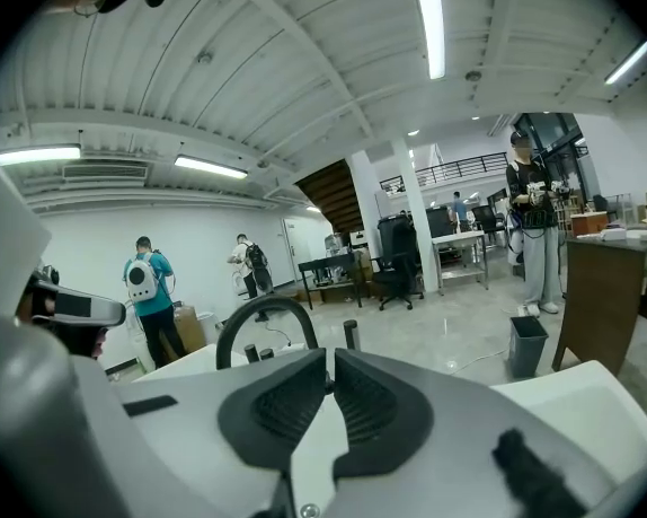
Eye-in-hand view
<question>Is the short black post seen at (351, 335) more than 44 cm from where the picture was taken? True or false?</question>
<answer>false</answer>
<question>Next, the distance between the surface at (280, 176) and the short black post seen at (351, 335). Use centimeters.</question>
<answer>409.4 cm</answer>
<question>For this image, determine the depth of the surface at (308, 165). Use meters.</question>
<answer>3.233 m</answer>
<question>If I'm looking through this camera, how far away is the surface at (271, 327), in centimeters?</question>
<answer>259.0 cm</answer>
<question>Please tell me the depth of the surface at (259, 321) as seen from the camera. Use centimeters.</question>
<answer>300.9 cm</answer>
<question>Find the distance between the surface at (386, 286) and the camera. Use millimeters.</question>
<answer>2712 mm</answer>
